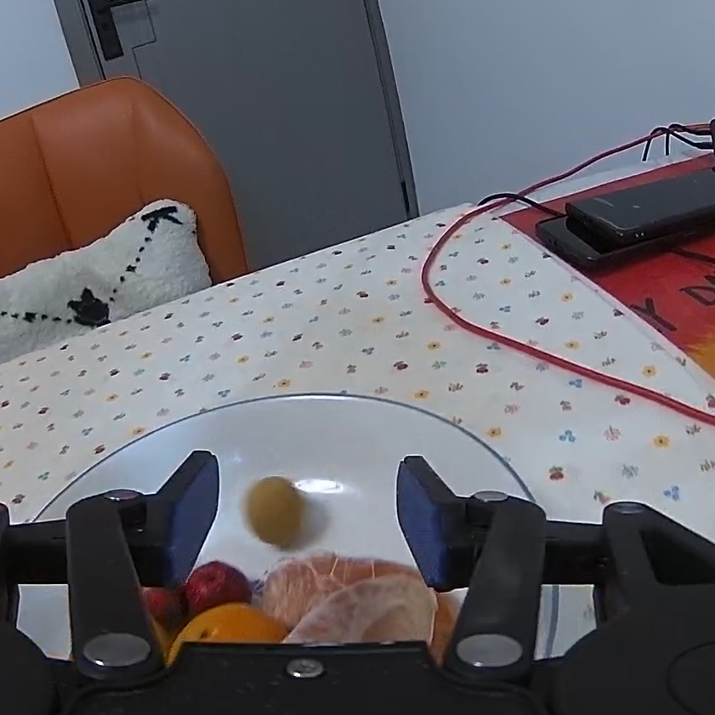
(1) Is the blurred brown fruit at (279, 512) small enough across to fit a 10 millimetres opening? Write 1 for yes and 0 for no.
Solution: 0
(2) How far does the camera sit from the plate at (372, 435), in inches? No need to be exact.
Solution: 10 inches
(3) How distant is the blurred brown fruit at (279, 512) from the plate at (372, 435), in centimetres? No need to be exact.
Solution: 5 centimetres
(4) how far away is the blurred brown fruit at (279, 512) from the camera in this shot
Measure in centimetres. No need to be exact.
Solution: 26 centimetres
